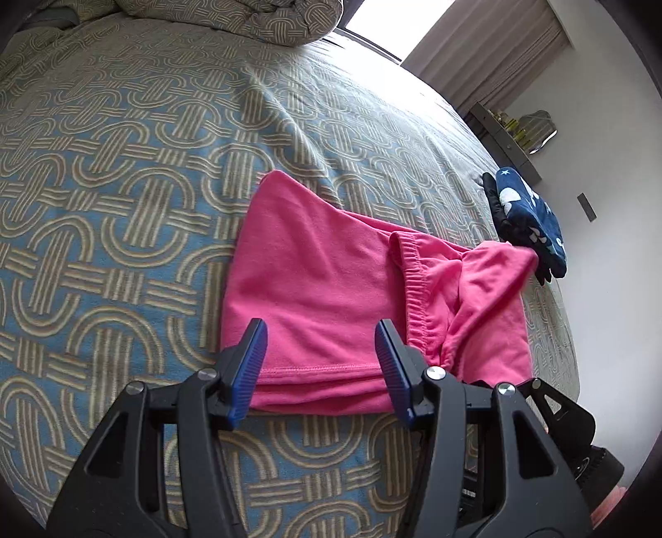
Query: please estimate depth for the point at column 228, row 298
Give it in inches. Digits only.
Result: 5.5
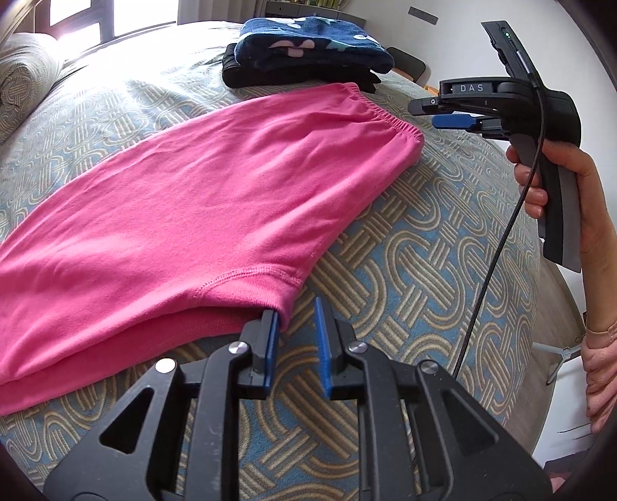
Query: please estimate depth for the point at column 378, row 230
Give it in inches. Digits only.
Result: 7.3
